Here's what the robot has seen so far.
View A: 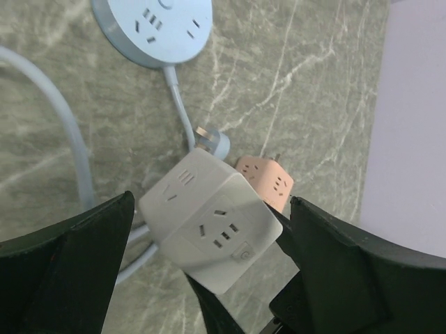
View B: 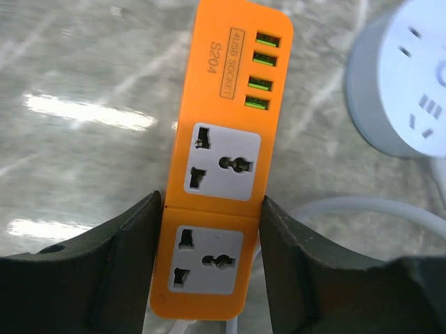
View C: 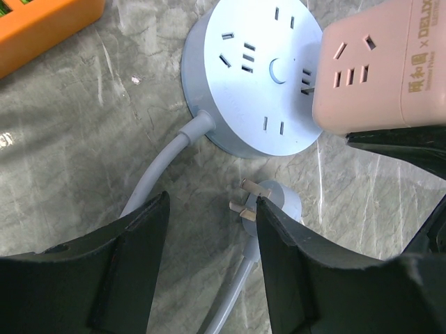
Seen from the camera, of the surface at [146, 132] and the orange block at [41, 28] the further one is the surface at [146, 132].
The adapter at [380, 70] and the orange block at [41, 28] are 0.14 m apart.
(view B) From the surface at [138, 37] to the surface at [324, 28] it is 0.12 m.
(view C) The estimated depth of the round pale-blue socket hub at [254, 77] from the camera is 0.15 m.
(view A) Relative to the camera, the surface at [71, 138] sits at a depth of 0.14 m.
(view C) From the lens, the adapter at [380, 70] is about 0.11 m away.
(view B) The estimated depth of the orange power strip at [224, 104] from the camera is 0.13 m.
